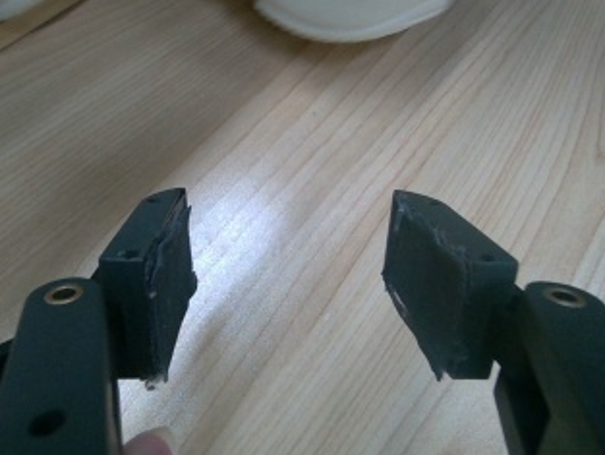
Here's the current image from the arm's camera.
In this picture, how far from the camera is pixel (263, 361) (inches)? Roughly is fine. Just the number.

5

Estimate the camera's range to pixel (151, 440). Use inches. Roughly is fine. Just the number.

5

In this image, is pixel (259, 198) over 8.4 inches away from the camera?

no

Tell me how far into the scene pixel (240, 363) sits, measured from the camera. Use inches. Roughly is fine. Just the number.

5

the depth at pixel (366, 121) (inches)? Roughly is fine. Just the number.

7

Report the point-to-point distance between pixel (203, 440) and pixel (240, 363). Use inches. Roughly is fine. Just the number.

1

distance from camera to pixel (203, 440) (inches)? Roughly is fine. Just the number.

5

